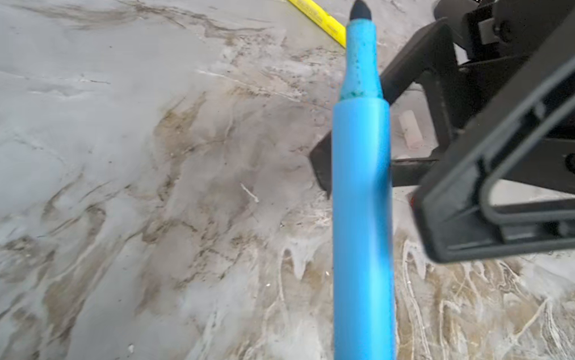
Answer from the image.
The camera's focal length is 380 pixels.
Seen from the camera, pixel (x=301, y=235) lies at a depth of 10.8 inches.
Seen from the camera, pixel (x=87, y=8) lies at a depth of 13.8 inches.
Of pixel (x=487, y=350) and pixel (x=362, y=77), the one nearer the lens is pixel (x=362, y=77).
Looking through the camera, pixel (x=306, y=34) is about 15.8 inches away.
